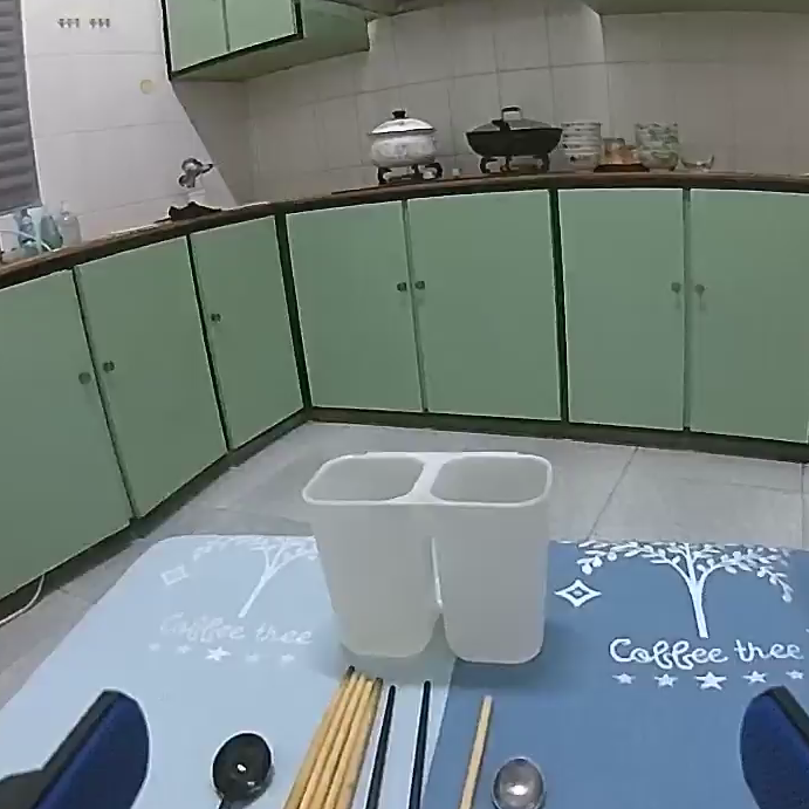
Ranking the metal spoon at pixel (518, 793) and the white two-compartment holder by distance from the camera, which comes out farther?
The white two-compartment holder.

Width across the white two-compartment holder, please. Answer in inches.
Around 5.7in.

What's the distance to the black spoon at pixel (245, 766) from the camera position? Answer in inches.
Around 15.1in.

